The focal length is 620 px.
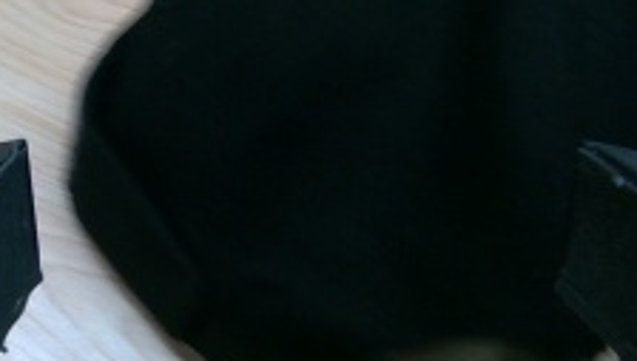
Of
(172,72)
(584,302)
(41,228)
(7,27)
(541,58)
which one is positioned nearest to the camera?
(584,302)

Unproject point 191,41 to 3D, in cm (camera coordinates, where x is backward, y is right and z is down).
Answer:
(-15.0, -3.2, -3.5)

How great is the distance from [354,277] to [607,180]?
70 mm

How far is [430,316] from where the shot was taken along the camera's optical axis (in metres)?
0.144

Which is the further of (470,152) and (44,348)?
(44,348)

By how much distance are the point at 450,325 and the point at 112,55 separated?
0.360ft

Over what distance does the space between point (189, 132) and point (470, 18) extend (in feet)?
0.227

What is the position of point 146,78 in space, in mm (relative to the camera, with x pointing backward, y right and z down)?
(-153, -44, -26)

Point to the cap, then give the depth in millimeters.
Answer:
(410,86), 138 millimeters

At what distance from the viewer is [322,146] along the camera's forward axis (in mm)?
143

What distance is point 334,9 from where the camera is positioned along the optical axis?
0.458 ft

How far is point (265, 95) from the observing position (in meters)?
0.143

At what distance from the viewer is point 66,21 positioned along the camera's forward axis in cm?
22.3

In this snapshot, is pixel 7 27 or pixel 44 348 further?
pixel 7 27

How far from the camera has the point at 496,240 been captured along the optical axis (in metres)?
0.138

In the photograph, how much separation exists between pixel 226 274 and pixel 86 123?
0.055 meters

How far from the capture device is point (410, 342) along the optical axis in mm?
145

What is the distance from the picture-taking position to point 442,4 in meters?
0.137
